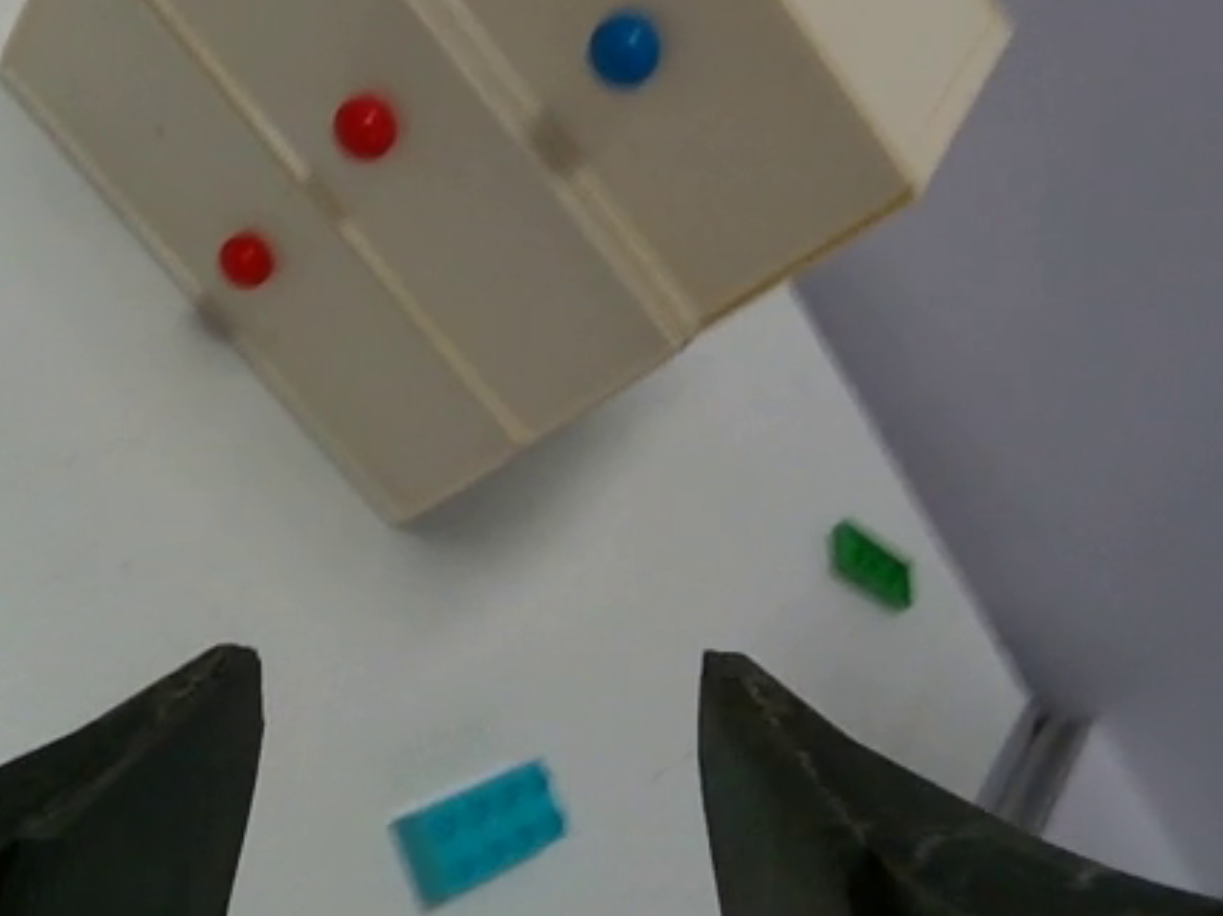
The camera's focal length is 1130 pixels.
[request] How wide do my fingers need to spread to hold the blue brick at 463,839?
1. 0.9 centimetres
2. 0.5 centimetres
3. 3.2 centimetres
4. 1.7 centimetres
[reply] 3.
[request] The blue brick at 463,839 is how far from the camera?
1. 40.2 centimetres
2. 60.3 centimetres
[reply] 1.
